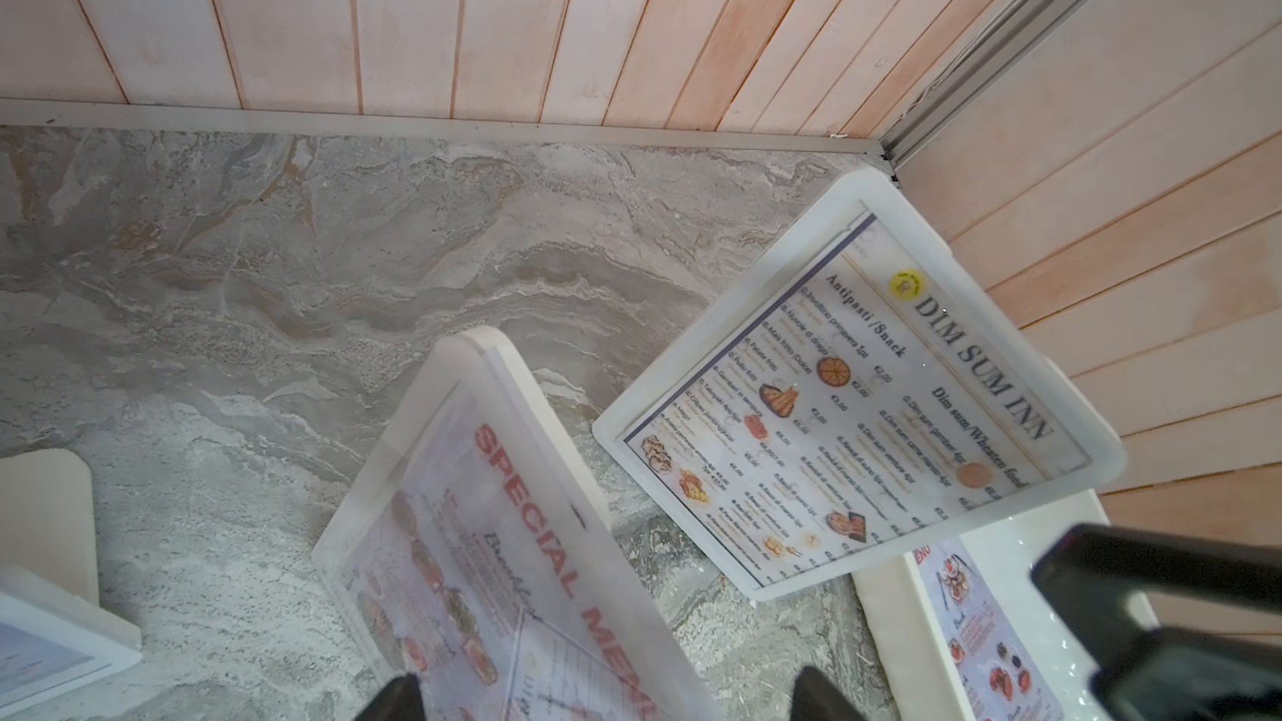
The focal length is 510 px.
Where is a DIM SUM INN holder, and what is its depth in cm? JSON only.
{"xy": [853, 419], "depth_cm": 25.7}
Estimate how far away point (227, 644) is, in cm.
24.9
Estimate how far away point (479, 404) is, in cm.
12.4
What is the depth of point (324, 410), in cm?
29.6
